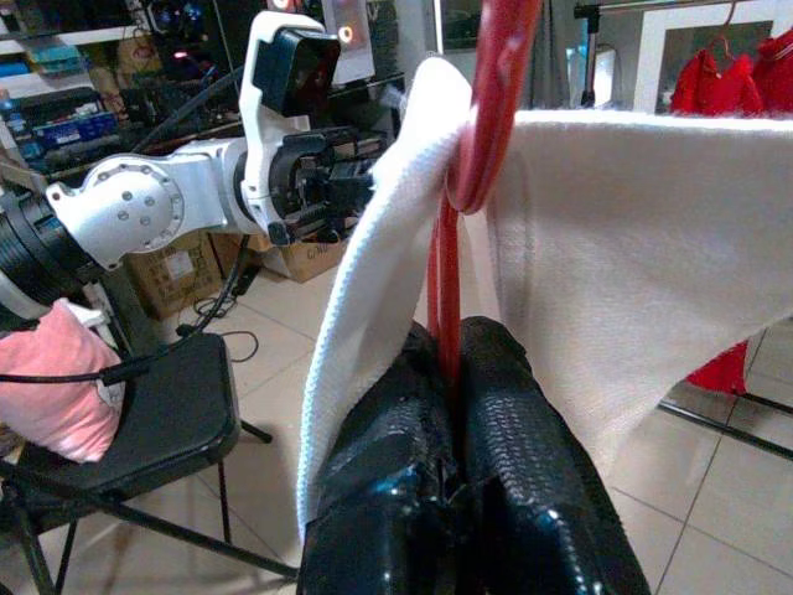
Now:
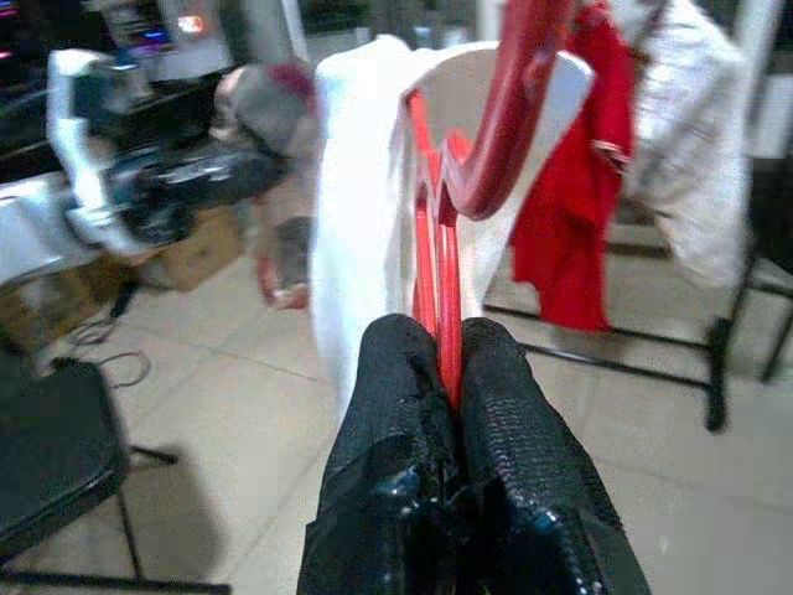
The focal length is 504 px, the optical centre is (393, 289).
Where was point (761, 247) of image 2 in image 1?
out of view
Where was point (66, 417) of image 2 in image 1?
[190, 381]
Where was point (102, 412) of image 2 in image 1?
[221, 382]
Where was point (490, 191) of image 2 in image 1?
on the gripper
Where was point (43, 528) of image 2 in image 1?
[161, 477]
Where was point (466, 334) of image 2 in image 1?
on the gripper
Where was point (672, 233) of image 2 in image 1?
out of view
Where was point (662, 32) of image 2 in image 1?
out of view
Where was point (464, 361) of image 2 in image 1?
on the gripper
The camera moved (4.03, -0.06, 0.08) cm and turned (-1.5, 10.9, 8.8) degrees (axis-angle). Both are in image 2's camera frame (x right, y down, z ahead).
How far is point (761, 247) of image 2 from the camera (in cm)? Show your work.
In image 1: out of view, so can't triangulate
Estimated depth ≈ 95.7 cm
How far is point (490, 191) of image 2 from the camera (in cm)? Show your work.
In image 1: it moves with the camera, so can't triangulate
Estimated depth ≈ 6.4 cm
